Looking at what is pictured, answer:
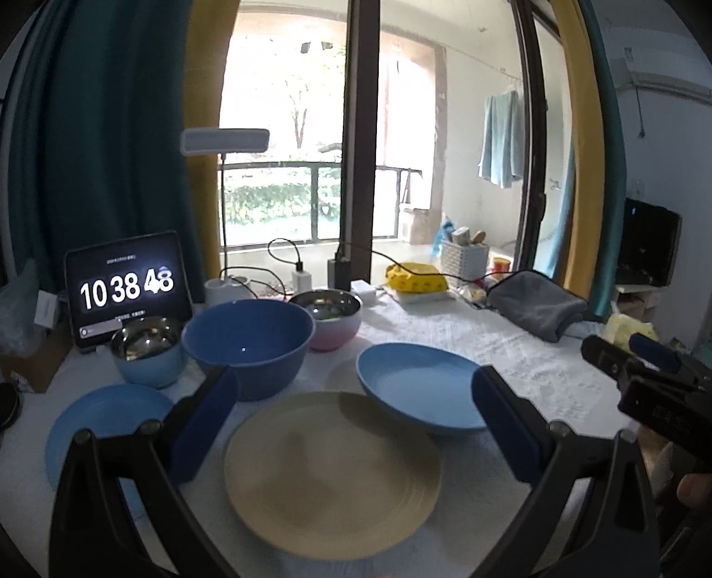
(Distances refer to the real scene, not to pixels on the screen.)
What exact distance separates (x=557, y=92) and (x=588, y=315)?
2016 millimetres

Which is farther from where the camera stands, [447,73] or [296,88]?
[447,73]

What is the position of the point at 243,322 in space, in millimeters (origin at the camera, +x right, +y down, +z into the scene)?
(-160, 47, 378)

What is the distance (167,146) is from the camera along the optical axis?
0.357 metres

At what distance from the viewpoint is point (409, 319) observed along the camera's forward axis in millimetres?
532

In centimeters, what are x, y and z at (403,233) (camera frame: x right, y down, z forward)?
(42.5, -49.4, 245.0)

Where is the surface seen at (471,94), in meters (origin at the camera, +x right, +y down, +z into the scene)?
(1.041, -1.731, 1.921)

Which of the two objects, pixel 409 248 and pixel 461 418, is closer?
pixel 461 418

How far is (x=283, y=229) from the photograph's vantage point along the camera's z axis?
2.072m

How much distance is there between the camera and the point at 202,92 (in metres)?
0.352

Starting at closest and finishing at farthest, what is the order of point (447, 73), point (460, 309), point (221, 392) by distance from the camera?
point (221, 392) < point (460, 309) < point (447, 73)

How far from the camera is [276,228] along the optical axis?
2047mm

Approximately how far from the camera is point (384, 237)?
248.3 centimetres

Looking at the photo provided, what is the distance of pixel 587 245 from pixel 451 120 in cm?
180.1

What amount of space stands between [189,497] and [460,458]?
268 millimetres

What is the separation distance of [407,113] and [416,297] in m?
2.142

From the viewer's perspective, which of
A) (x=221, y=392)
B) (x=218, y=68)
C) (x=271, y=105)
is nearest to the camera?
(x=221, y=392)

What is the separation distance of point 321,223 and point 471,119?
167.0 centimetres

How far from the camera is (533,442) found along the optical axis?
62 millimetres

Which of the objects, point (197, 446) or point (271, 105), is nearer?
point (197, 446)

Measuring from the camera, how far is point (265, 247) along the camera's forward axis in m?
2.066

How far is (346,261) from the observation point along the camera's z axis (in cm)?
56.6

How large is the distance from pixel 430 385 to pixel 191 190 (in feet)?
1.663
